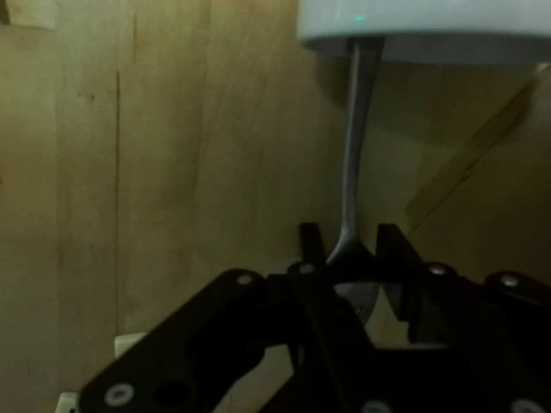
1. Which is the closer of the two, the point at column 170, row 113 or the point at column 473, row 264? Tell me briefly.
The point at column 170, row 113, it seems.
2. Give me the depth of the point at column 136, row 218. Tell me briefly.
Looks like 152 mm.
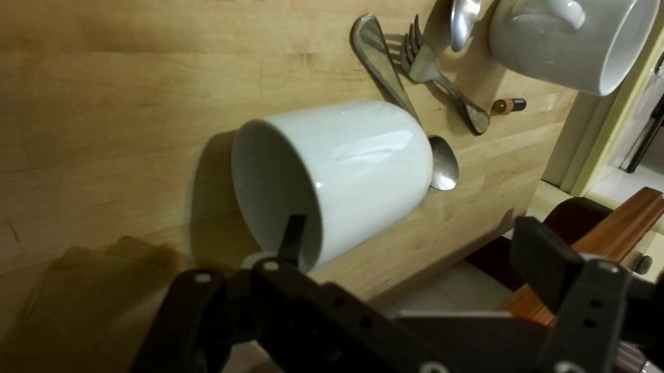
3. Which is the closer of the two, the fork located at column 423, row 67 or the white cup located at column 342, row 171? Tell me briefly.
The white cup, it seems.
4. Give me the depth of the point at column 40, row 231. Tell me briefly.
Looks like 167 mm.
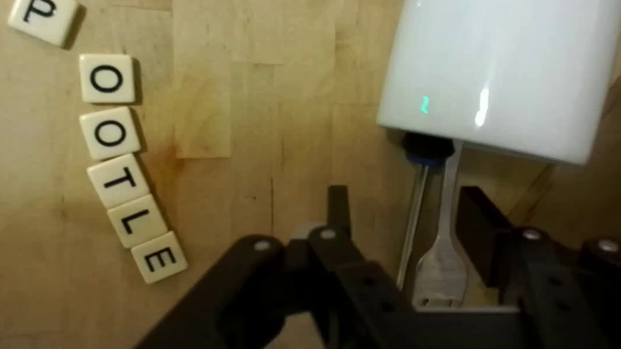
5. Which is the closer of the two, the point at column 185, row 283 or the point at column 409, row 37? Tell me briefly.
The point at column 409, row 37, it seems.
6. Give me the depth of the cup located at column 503, row 55. Tell me briefly.
Looks like 140 mm.
